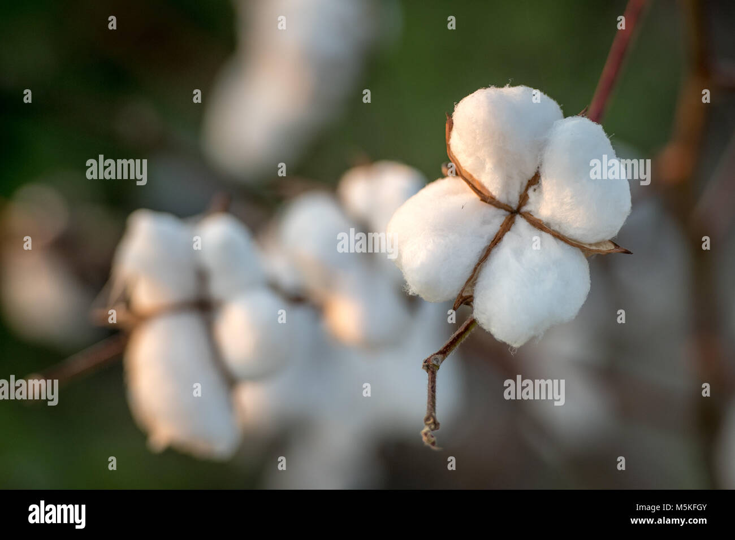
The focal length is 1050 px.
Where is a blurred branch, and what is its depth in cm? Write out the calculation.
Position in the image: (86, 360)
Endpoints: (27, 378), (127, 342)
Size in the image = sqrt((127 - 27)**2 + (378 - 342)**2) = 106 px
Real size ~ 3.8 cm
Depth = focal length * real size / size in the image = 1050 * 3.8 / 106 = 37.6 cm
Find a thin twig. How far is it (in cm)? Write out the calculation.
Position in the image: (431, 373)
Endpoints: (424, 441), (468, 318)
Size in the image = sqrt((468 - 424)**2 + (441 - 318)**2) = 131 px
Real size ~ 3.4 cm
Depth = focal length * real size / size in the image = 1050 * 3.4 / 131 = 27.3 cm
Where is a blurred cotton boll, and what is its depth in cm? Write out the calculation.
Position in the image: (196, 327)
Endpoints: (187, 223), (205, 457)
Size in the image = sqrt((205 - 187)**2 + (457 - 223)**2) = 235 px
Real size ~ 8.4 cm
Depth = focal length * real size / size in the image = 1050 * 8.4 / 235 = 37.5 cm
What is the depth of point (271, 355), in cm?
36.8
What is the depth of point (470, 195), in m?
0.29
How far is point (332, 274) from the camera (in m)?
0.39
